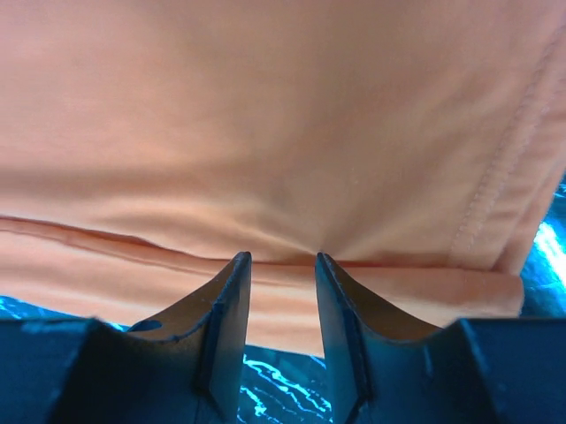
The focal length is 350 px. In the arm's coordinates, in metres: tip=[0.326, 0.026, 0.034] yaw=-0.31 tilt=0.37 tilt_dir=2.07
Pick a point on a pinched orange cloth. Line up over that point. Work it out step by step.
Pinched orange cloth: at (384, 134)
Where the gripper would land: (295, 230)
Offset right in the picture ~ 0.034 m
Offset up in the picture ~ 0.051 m
Picture right, in the arm's axes = (cos(yaw), sin(yaw)) = (cos(-0.31), sin(-0.31)) = (0.952, -0.305)
Picture up, in the arm's axes = (-sin(yaw), cos(yaw)) = (0.305, 0.952)
Move = offset right * picture right + offset up * picture up = 0.034 * (0.952, -0.305) + 0.051 * (0.305, 0.952) = (0.048, 0.038) m
Target = tip + move = (0.326, 0.026) + (0.048, 0.038) = (0.374, 0.064) m
Length of the move = sqrt(0.048**2 + 0.038**2) = 0.061 m
Already lined up (within 0.02 m)? 0.061 >= 0.02, so no
